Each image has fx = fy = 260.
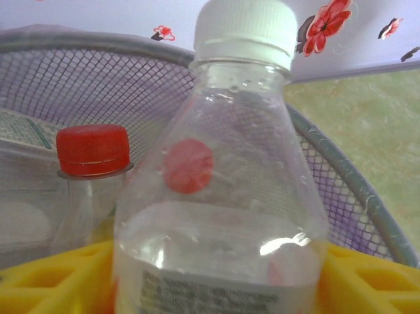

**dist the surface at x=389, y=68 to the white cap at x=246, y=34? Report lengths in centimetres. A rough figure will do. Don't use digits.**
Sixty-seven centimetres.

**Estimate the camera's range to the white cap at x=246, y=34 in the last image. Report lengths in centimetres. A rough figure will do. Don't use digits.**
Seven centimetres.

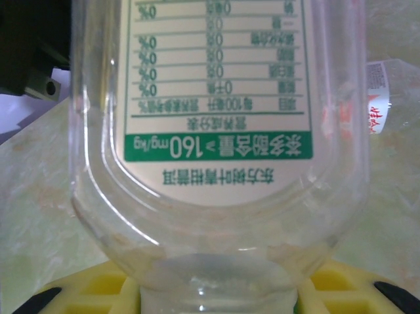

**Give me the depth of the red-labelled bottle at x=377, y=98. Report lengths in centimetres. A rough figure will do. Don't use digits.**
Twenty-two centimetres.

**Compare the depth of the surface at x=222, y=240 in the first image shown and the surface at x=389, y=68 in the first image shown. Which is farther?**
The surface at x=389, y=68 in the first image shown.

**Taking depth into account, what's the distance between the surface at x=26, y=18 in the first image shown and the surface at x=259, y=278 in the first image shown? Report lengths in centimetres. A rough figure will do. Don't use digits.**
Thirty-seven centimetres.

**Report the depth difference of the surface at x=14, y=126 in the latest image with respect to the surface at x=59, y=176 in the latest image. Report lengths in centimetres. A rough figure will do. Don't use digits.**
Eighteen centimetres.

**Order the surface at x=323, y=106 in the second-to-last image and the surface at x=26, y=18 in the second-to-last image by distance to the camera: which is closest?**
The surface at x=26, y=18 in the second-to-last image.

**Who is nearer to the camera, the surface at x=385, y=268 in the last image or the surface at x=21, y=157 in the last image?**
The surface at x=385, y=268 in the last image.

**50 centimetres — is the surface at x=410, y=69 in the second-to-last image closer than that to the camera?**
No.

